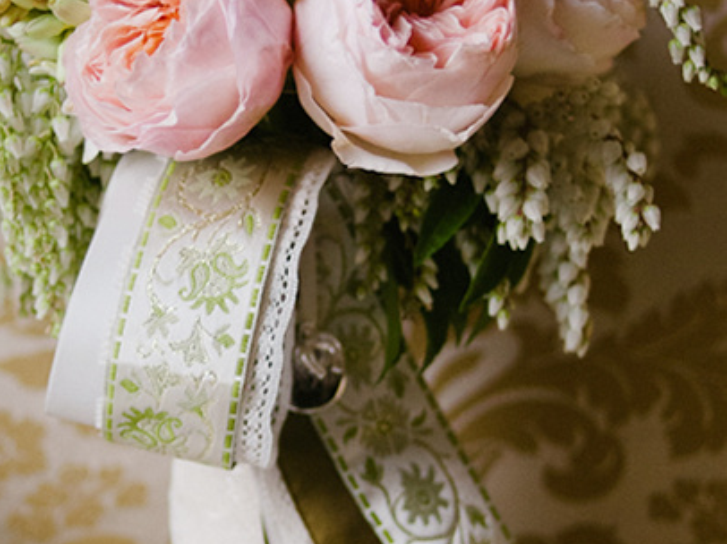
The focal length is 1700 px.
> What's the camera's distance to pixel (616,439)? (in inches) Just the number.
29.6
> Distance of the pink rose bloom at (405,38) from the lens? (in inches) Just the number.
20.3
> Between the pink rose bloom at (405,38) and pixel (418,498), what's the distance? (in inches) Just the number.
7.7
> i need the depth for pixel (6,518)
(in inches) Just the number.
30.8
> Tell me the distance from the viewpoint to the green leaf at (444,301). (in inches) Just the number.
24.5
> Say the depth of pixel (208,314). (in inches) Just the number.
22.4
